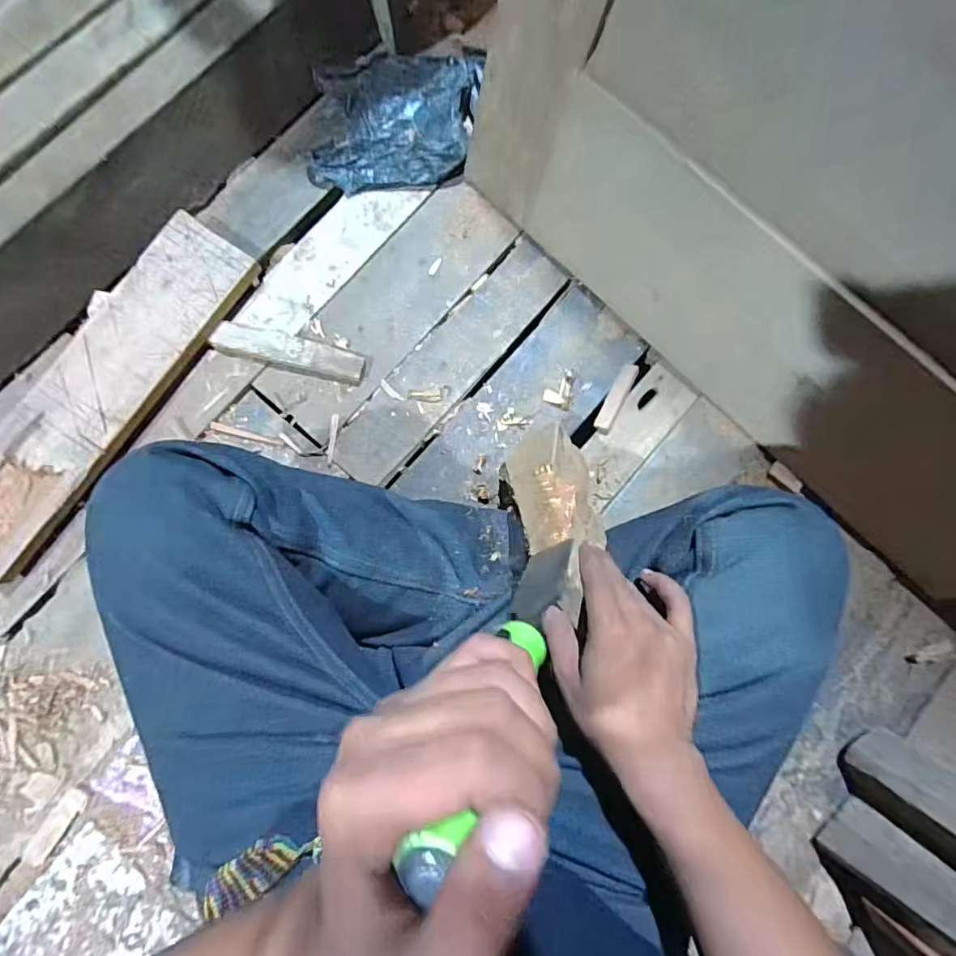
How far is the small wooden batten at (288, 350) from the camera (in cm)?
65.7
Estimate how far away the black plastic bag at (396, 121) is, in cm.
69.8
